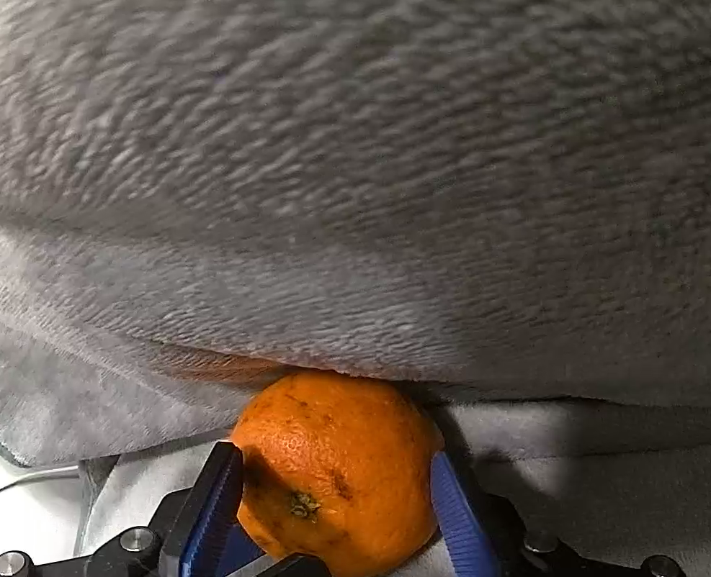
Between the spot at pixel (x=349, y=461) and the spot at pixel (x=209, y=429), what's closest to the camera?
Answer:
spot at pixel (x=349, y=461)
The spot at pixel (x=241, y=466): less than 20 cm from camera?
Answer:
Yep
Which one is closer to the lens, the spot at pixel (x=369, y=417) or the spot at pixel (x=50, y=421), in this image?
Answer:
spot at pixel (x=369, y=417)
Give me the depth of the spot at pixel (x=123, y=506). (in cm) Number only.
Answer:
23.3
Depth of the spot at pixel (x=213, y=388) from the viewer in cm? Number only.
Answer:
16.4
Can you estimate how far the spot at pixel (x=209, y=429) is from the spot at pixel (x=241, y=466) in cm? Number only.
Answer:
9.8
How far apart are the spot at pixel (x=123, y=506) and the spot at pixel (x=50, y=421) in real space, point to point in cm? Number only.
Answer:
8.0
